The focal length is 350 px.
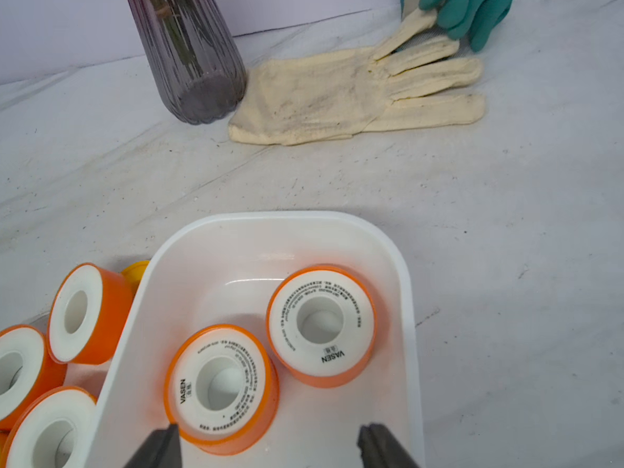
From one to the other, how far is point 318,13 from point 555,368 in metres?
0.441

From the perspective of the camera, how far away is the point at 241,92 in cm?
40.3

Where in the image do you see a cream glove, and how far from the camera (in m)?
[339, 93], 0.379 m

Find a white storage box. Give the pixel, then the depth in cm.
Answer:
(275, 217), 23.2 cm

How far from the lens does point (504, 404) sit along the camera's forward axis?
0.221 meters

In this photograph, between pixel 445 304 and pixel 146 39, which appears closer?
pixel 445 304

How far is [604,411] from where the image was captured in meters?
0.215

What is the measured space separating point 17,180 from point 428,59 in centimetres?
49.3

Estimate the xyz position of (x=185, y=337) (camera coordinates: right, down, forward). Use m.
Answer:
(-0.096, 0.072, 0.253)

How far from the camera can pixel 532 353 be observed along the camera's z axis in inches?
9.24

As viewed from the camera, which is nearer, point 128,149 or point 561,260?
point 561,260

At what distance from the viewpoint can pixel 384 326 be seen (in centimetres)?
23.1

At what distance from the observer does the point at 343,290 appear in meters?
0.241

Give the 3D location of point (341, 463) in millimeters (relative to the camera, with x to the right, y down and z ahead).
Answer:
(16, 125, 208)

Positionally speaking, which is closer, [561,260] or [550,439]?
[550,439]

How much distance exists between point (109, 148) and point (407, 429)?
16.57 inches

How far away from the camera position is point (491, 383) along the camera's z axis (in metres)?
0.228

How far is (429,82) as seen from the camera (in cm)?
36.1

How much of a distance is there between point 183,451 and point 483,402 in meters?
0.187
